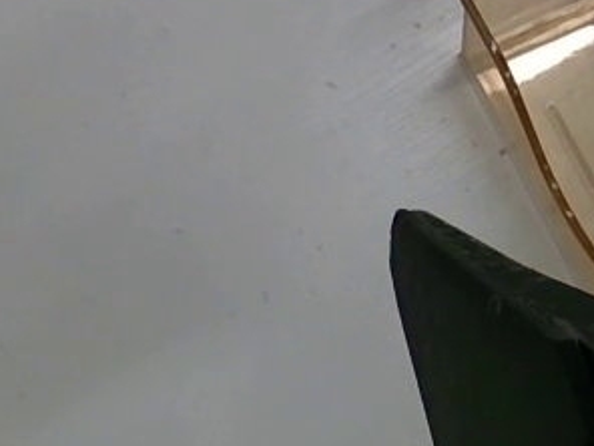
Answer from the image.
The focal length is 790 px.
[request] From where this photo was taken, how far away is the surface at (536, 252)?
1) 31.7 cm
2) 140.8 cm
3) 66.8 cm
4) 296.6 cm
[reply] 1) 31.7 cm
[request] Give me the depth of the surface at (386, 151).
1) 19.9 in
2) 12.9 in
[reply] 2) 12.9 in
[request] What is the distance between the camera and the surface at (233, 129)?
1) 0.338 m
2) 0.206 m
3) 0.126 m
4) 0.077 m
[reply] 1) 0.338 m
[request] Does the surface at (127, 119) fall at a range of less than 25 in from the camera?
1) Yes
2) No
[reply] 1) Yes
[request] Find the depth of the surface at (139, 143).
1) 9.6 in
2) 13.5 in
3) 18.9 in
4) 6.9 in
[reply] 2) 13.5 in
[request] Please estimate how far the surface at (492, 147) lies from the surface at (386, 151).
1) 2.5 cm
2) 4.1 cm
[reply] 2) 4.1 cm
